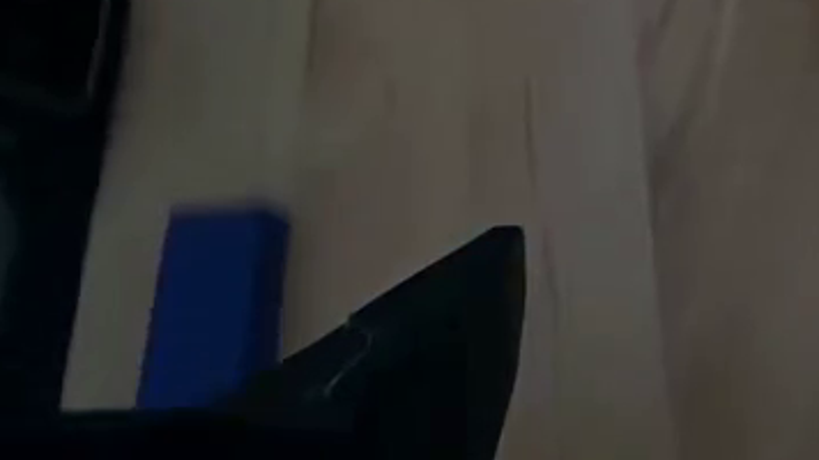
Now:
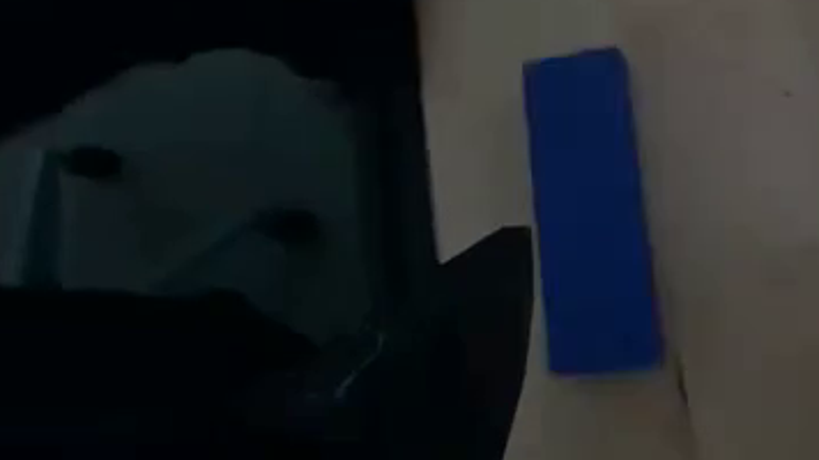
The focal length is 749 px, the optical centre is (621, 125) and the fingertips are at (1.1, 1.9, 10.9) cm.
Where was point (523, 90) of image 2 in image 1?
[163, 246]
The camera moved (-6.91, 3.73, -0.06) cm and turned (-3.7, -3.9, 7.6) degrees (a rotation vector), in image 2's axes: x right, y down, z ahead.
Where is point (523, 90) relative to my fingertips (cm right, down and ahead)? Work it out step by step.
Match in image 1: (163, 246)
Lens distortion: small
Without the rotation = (163, 246) rotated by (3.7, 3.9, -7.6) degrees = (250, 247)
Shift in x = 250 − 523 = -273 px
Pixels from centre = 250 − 621 = -371 px
Depth = (focal length × move right − pixels from centre × move ahead) / shift = (749 × (-6.91) − (-371) × (-0.06)) / (-273) = (-5175.59 − 22.26) / (-273) = -5197.85 / (-273) = 19.0 cm
Right of the camera = (x − centre x) × depth / focal length = (523 − 621) × 19.0 / 749 = -2.5 cm
Down from the camera = (y − centre y) × depth / focal length = (90 − 125) × 19.0 / 749 = -0.9 cm
From the fingertips = (right, down, depth) − fingertips = (-2.5, -0.9, 19.0) − (1.1, 1.9, 10.9) = (-3.6, -2.8, 8.1) cm
Would the fingertips close on that exact spot? no
